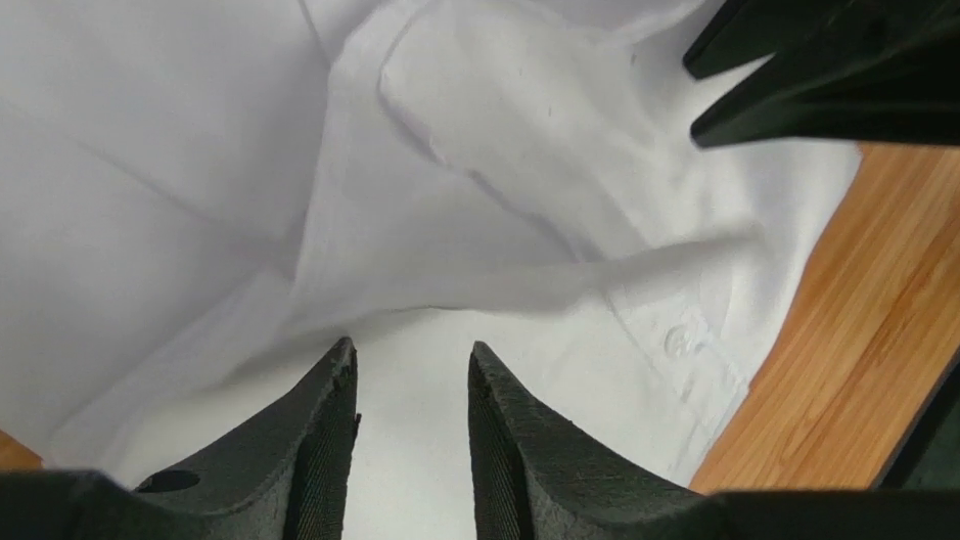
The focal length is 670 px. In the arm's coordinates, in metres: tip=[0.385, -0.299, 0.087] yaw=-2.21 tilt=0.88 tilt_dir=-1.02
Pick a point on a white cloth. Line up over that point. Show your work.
White cloth: at (162, 133)
Spot straight below the gripper: (330, 320)
Gap right in the image ≈ -0.048 m
Gap up in the image ≈ 0.056 m
Image right, in the arm's axes = (cos(yaw), sin(yaw)) = (cos(-2.21), sin(-2.21)) = (-0.597, -0.803)
Image up, in the arm's axes = (-sin(yaw), cos(yaw)) = (0.803, -0.597)
Move = gap right · image right + gap up · image up = -0.048 · (-0.597, -0.803) + 0.056 · (0.803, -0.597) = (0.074, 0.005) m
New position = tip + move = (0.385, -0.299) + (0.074, 0.005) = (0.459, -0.294) m
Distance to move = √(0.074² + 0.005²) = 0.074 m
Already lined up (within 0.02 m)? 0.074 ≥ 0.02, so no
